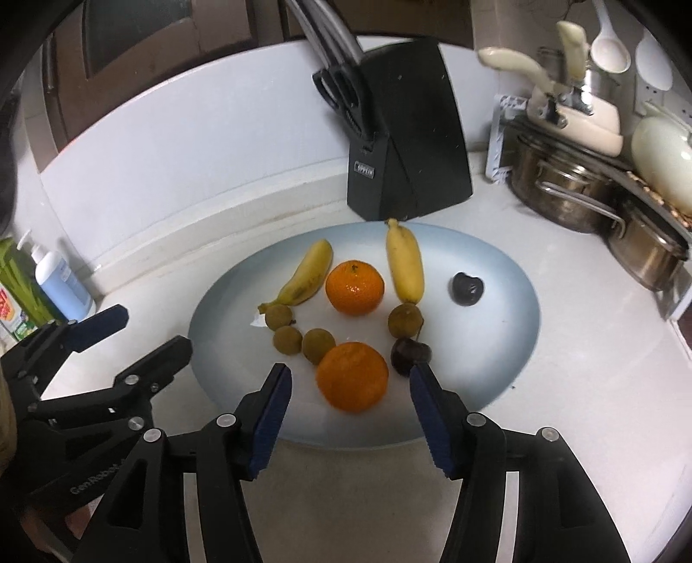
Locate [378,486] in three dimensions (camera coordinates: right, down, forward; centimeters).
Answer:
(1.8, 11.9, 13.7)

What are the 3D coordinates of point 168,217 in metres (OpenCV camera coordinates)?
(-0.261, -0.115, 0.306)

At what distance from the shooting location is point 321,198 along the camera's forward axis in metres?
0.369

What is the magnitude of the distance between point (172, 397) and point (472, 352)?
0.258m

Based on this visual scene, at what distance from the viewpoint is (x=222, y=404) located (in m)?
0.162

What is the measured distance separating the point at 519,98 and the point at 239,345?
0.537m

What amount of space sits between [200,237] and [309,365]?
26.8 centimetres

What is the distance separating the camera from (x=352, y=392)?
153mm

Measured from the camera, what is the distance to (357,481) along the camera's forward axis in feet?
0.461

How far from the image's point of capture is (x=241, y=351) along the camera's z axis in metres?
0.212

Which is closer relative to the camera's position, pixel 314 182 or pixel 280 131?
pixel 280 131

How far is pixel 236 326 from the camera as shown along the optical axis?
0.230 metres

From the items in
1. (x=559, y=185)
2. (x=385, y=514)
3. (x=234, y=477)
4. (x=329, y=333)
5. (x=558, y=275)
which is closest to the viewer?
(x=234, y=477)

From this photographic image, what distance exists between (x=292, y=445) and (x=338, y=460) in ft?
0.110

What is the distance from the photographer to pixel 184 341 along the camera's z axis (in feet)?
0.405

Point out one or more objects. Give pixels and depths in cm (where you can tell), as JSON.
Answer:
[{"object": "black knife block", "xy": [407, 130], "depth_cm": 23.6}, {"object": "green carton", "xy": [17, 295]}, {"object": "pale blue plate", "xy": [489, 347], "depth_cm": 18.9}, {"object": "blue soap bottle", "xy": [61, 282]}]

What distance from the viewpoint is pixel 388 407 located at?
0.168m
